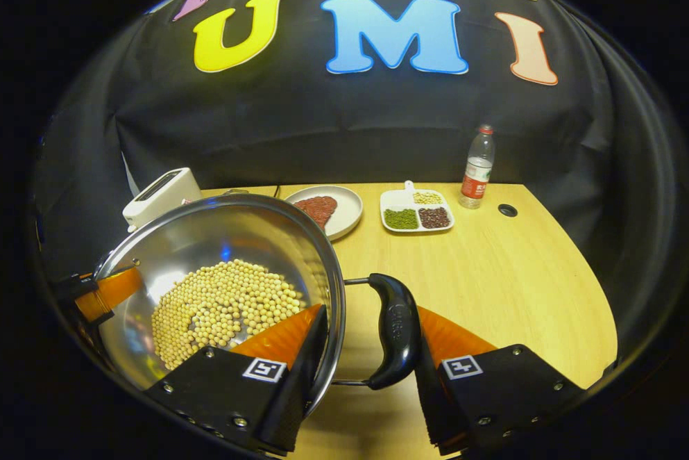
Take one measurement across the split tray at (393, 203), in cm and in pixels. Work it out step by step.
True size ≈ 16.4 cm
Edge pixels: (379, 206), (449, 206)
Size in pixels = 449 − 379 = 70 px
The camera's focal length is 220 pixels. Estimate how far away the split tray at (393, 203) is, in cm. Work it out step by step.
Distance = focal length × true size / size in pixels = 220 × 16.4 / 70 = 51.5 cm
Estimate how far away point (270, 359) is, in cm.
6.9
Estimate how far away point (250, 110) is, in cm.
48.1
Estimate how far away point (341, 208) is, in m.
0.533
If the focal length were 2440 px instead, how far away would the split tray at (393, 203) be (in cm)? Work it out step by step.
Distance = focal length × true size / size in pixels = 2440 × 16.4 / 70 = 571.7 cm
